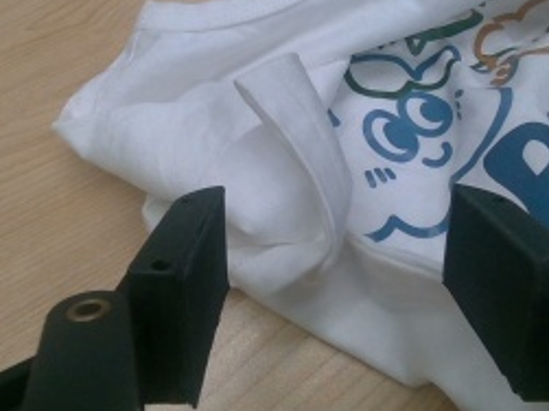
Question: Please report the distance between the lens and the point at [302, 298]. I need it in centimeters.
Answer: about 16.2 centimeters

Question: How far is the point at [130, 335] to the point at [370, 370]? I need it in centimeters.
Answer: about 11.4 centimeters

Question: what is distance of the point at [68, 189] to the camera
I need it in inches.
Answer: about 7.5 inches

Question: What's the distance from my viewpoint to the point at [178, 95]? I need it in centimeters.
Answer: about 19.3 centimeters

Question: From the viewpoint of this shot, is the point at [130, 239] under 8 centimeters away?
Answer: no

